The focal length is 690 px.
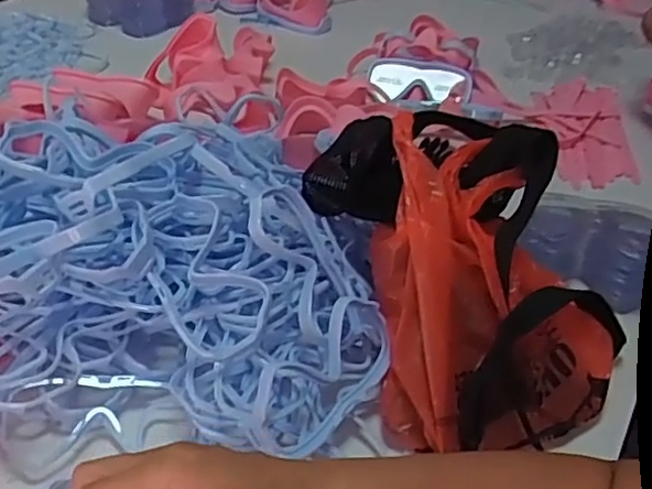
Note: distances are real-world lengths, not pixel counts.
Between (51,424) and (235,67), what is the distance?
0.61 meters

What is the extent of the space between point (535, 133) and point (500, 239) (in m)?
0.10

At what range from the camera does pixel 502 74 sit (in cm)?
118.9

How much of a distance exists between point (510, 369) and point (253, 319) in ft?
0.69

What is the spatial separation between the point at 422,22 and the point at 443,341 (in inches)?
29.71

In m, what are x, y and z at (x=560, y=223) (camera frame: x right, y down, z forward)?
(0.236, -0.022, 0.692)

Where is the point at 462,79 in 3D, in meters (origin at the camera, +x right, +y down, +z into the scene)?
(0.196, -0.237, 0.988)

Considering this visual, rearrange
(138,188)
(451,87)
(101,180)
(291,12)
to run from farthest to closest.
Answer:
(291,12) > (451,87) > (138,188) > (101,180)

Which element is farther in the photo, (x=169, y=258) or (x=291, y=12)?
(x=291, y=12)

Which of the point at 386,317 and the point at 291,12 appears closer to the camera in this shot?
the point at 386,317

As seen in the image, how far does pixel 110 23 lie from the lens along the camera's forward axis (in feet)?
4.01

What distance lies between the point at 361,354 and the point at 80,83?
1.755ft

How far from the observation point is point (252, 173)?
65.9 cm

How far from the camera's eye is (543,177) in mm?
557

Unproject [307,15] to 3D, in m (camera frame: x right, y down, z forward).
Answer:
(-0.033, -0.416, 1.249)

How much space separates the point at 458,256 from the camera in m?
0.56

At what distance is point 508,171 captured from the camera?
56.4 cm

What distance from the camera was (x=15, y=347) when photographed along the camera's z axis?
54.9cm

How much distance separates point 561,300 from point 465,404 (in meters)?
0.12

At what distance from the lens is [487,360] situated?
21.40 inches

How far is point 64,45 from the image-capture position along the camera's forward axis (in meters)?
1.13

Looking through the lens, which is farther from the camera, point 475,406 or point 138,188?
point 138,188

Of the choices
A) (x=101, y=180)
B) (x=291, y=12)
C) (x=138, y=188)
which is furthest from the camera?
(x=291, y=12)
